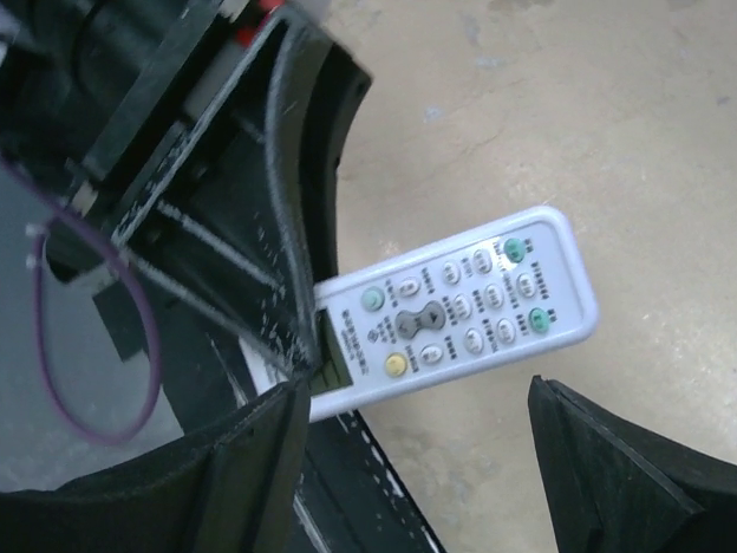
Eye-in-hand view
Input: Tell me how far into the scene the spot at pixel <468, 386> sits, measured from the camera. Roughly is fine.
Output: 14 inches from the camera.
Input: How do the remote control seen at <460, 307> and the spot at pixel <91, 342> compare, which is closer to the camera?
Output: Closer: the remote control seen at <460, 307>
Input: Depth reading at the spot at pixel <248, 409>? Roughly is fine.
Output: 4 inches.
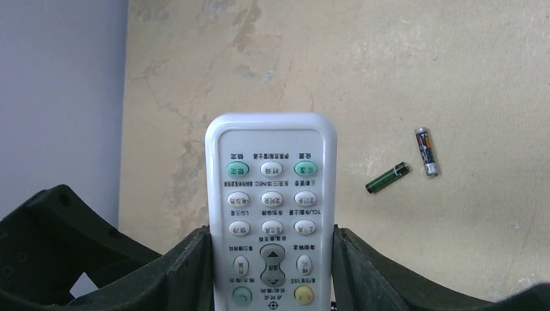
Input: Tell me how far into the scene the remote seen at <271, 243> sits, measured from the camera. Roughly is fine.
Output: 5 inches from the camera.
Input: How do the spot at pixel <236, 10> and the spot at pixel <119, 271> compare, which is closer to the camera?
Output: Closer: the spot at pixel <119, 271>
Input: Depth reading at the spot at pixel <173, 97>? Roughly is fine.
Output: 21 inches.
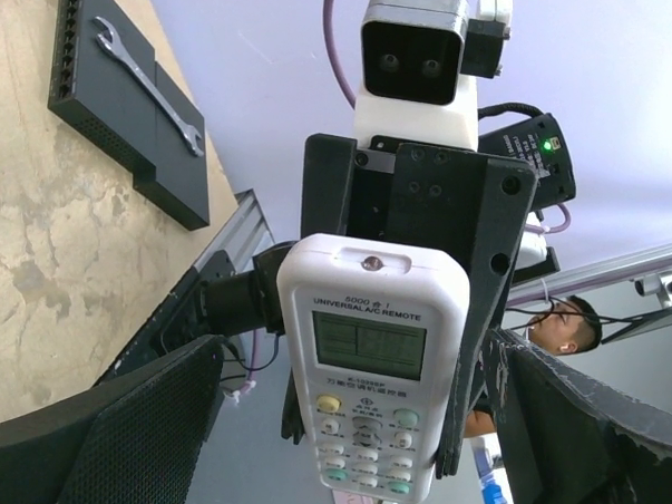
Input: Tell me how far into the scene the screen seen at <368, 346> sits, measured from the camera. Roughly is fine.
Output: 5 inches from the camera.
Input: How do the spot at pixel <580, 45> and the spot at pixel <9, 239> compare, which is closer to the camera?
Output: Closer: the spot at pixel <9, 239>
Input: Depth reading at the spot at pixel <241, 253>? Roughly is fine.
Output: 27 inches.
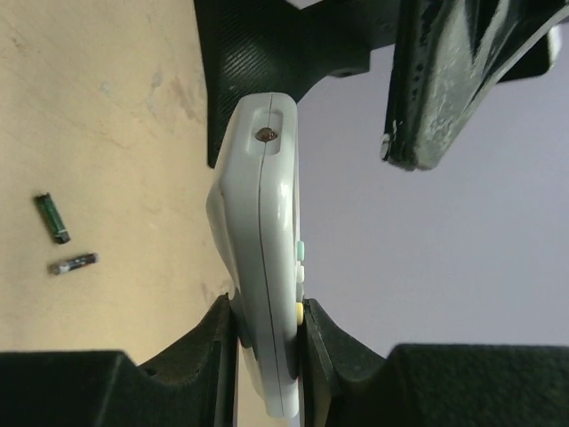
Input: Tell me how far into the scene the batteries seen at <52, 218> sits, measured from the camera. Roughly is fine.
Output: 12 inches from the camera.
Input: How do the remote control seen at <260, 222> and the spot at pixel <555, 268> compare, which is closer to the camera?
Output: Closer: the remote control seen at <260, 222>
Input: Depth reading at the spot at pixel <268, 90>? Roughly is fine.
Output: 6 inches.
